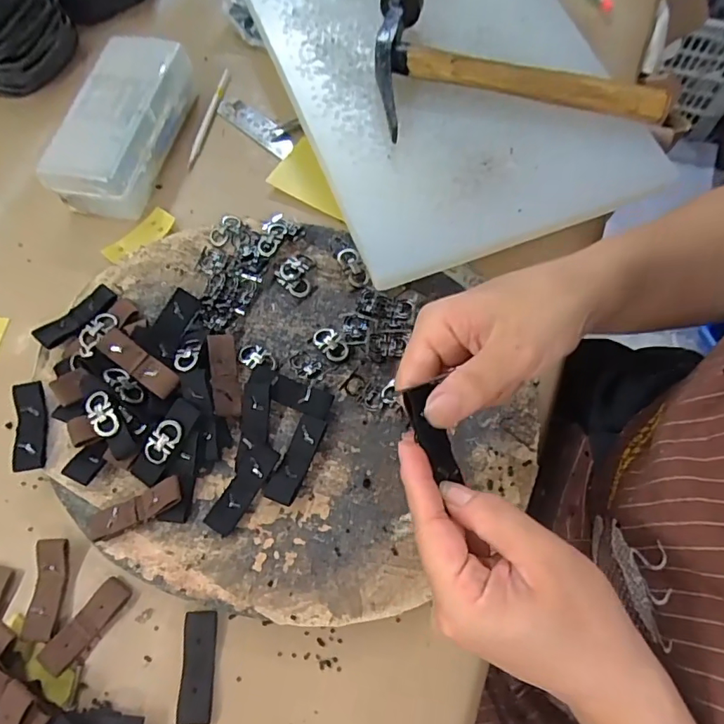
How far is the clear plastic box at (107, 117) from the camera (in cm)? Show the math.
Edges: (158, 37), (81, 213)
Real size ≈ 16.5 cm
Size in pixels = √((158 - 81)² + (213 - 37)²) = 192 px
Focal length ≈ 500 px
Depth = focal length × real size / size in pixels = 500 × 16.5 / 192 = 43.0 cm
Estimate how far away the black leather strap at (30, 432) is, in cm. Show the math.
Edges: (30, 382), (30, 471)
Real size ≈ 6.1 cm
Size in pixels = 471 - 382 = 89 px
Depth = focal length × real size / size in pixels = 500 × 6.1 / 89 = 34.3 cm
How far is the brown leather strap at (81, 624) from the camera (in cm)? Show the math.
Edges: (128, 585), (46, 671)
Real size ≈ 7.6 cm
Size in pixels = √((128 - 46)² + (671 - 585)²) = 119 px
Depth = focal length × real size / size in pixels = 500 × 7.6 / 119 = 31.9 cm
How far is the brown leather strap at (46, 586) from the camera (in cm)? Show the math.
Edges: (56, 538), (37, 643)
Real size ≈ 6.9 cm
Size in pixels = √((56 - 37)² + (643 - 538)²) = 107 px
Depth = focal length × real size / size in pixels = 500 × 6.9 / 107 = 32.2 cm
